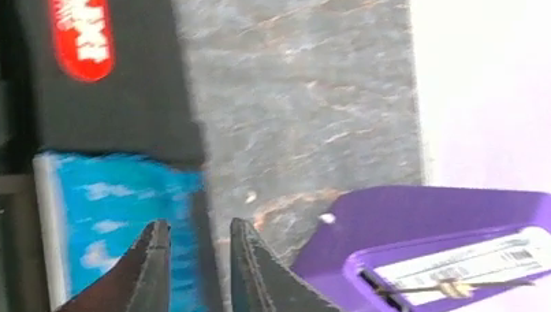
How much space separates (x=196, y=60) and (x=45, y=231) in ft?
1.046

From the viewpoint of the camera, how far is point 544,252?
0.352m

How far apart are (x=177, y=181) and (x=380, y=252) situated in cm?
20.8

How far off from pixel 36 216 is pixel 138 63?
9.6 cm

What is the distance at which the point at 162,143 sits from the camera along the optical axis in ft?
0.841

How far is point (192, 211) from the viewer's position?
0.260 m

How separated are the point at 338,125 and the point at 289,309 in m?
0.467

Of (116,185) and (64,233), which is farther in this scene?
(116,185)

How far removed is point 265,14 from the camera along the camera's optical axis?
0.542 metres

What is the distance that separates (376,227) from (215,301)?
213 millimetres

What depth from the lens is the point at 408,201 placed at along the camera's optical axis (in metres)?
0.443

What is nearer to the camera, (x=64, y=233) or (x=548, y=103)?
(x=64, y=233)

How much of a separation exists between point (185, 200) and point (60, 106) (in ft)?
0.234

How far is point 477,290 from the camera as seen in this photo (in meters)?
0.392

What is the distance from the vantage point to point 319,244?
1.588 feet

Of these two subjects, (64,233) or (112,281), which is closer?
(112,281)

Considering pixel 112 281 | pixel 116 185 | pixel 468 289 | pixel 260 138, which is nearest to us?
pixel 112 281

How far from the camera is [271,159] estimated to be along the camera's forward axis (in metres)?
0.503

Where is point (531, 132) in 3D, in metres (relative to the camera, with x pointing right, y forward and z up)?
(0.226, 0.558, 0.021)

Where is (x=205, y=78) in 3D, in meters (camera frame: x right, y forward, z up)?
(-0.060, 0.492, 0.065)

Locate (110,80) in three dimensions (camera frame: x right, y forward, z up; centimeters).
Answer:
(-7.0, 24.4, 3.2)

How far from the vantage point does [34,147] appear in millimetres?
201

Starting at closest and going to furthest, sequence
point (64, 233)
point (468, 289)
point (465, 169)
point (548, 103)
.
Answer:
point (64, 233)
point (468, 289)
point (548, 103)
point (465, 169)
